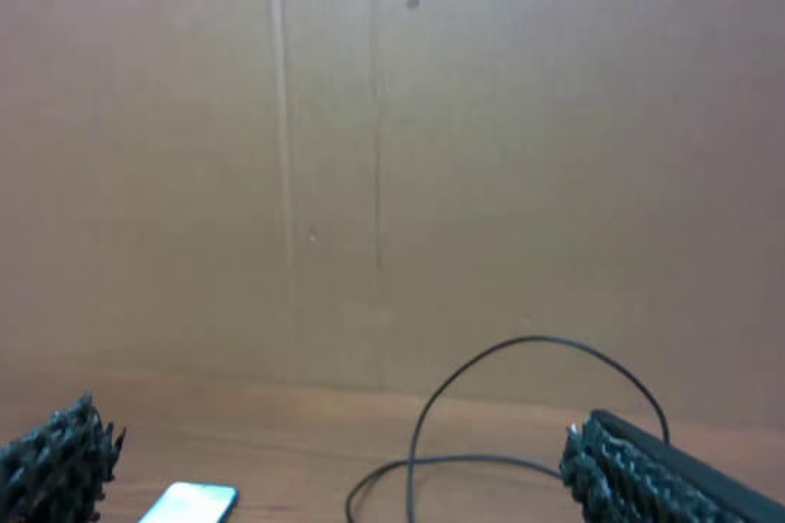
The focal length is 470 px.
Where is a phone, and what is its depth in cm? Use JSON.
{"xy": [192, 501], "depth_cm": 45.3}
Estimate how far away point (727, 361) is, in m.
0.543
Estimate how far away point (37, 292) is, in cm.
86.0
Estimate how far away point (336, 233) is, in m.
0.665
